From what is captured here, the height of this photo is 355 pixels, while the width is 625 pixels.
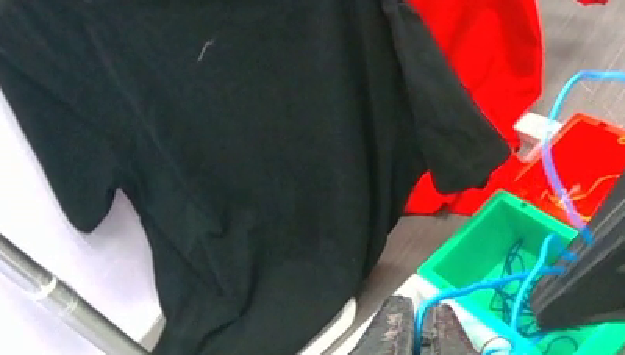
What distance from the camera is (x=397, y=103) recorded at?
548mm

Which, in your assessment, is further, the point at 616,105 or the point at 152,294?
the point at 152,294

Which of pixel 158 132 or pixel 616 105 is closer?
pixel 158 132

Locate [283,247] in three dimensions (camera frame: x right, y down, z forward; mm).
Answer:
(-28, 74, 719)

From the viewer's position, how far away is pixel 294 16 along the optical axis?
0.521 metres

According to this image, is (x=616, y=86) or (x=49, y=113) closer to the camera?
(x=49, y=113)

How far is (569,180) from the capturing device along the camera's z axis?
68.5 centimetres

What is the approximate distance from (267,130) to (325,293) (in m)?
0.183

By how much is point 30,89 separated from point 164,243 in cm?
20.6

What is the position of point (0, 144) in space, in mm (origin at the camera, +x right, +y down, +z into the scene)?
(-300, -30, 719)

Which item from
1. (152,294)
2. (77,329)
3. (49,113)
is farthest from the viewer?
(152,294)

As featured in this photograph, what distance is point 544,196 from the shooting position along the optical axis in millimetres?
692

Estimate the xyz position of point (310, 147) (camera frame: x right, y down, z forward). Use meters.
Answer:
(0.000, -0.025, 0.604)

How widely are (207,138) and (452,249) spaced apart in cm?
25.1

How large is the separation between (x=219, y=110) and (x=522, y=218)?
29.6 cm

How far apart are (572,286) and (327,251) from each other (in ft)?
1.480

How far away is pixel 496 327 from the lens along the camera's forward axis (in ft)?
1.811

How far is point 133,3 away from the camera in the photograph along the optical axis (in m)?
0.570

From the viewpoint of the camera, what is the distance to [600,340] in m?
0.534

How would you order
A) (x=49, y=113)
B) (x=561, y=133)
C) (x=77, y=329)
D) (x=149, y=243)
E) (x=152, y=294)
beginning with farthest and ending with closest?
1. (x=152, y=294)
2. (x=149, y=243)
3. (x=49, y=113)
4. (x=561, y=133)
5. (x=77, y=329)

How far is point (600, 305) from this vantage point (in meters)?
0.238

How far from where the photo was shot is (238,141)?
2.095 feet

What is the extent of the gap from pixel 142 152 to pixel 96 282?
19.7cm
